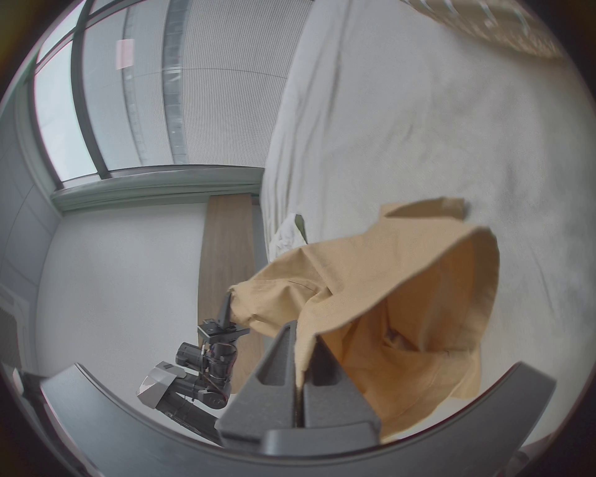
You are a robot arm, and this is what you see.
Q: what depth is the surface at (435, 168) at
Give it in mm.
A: 142
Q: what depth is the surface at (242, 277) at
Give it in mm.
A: 1027
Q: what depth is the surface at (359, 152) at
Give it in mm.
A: 262
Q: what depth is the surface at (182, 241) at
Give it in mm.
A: 1120
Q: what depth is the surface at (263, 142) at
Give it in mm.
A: 1147
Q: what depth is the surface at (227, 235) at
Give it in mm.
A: 1176
